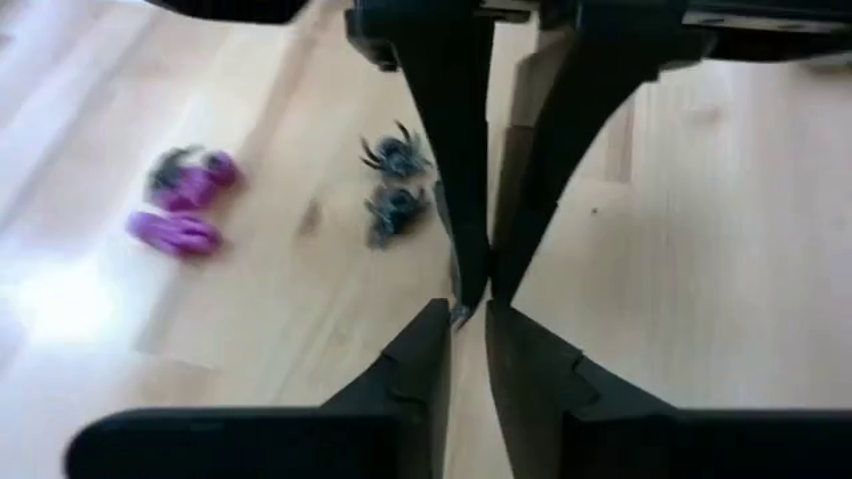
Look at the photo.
The horizontal offset in the image from the tool tip to the black spider at column 397, row 160 is 25 millimeters left.
Along the gripper's pointing direction, the black spider at column 397, row 160 lies ahead of the fingertips by 94 millimeters.
In the wrist view, the vertical jog that puts the tool tip in line with the black spider at column 397, row 160 is 25 millimeters up.
